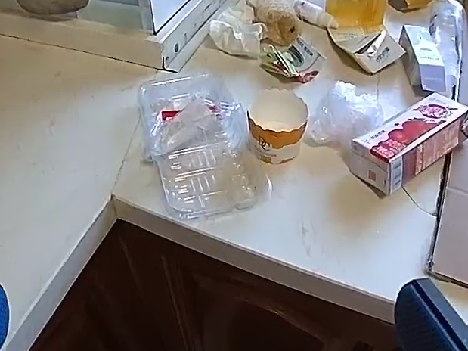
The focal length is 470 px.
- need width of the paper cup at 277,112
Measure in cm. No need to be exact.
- Something like 5 centimeters.
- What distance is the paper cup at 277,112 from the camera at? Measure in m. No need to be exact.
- 0.43 meters from the camera.
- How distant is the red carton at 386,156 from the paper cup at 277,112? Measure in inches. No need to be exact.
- I get 4 inches.
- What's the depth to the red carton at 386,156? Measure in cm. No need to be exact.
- Roughly 39 centimeters from the viewpoint.
